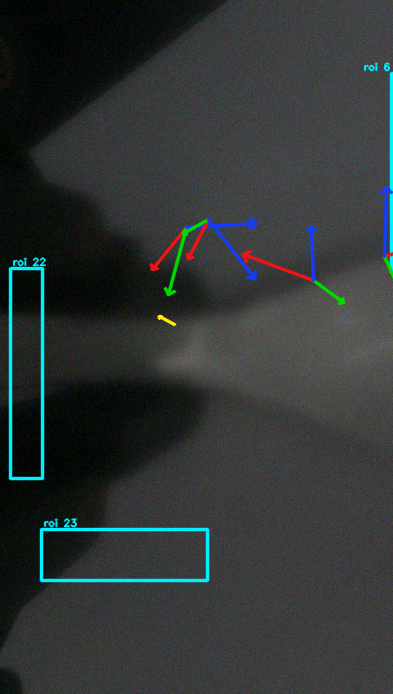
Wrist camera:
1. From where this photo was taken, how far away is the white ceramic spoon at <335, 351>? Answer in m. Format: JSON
{"estimate_m": 0.092}
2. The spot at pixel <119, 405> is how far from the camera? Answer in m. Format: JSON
{"estimate_m": 0.083}
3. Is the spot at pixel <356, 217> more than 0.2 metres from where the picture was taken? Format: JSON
{"estimate": false}
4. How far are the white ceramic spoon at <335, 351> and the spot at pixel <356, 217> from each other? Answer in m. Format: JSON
{"estimate_m": 0.044}
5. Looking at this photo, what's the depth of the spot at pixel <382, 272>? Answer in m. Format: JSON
{"estimate_m": 0.093}
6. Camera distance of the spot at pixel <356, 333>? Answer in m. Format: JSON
{"estimate_m": 0.093}
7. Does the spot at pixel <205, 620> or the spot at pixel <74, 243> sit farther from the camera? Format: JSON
{"estimate": "spot at pixel <205, 620>"}
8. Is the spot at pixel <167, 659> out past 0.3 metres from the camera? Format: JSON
{"estimate": false}
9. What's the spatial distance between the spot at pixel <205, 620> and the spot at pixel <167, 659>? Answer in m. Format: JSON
{"estimate_m": 0.013}
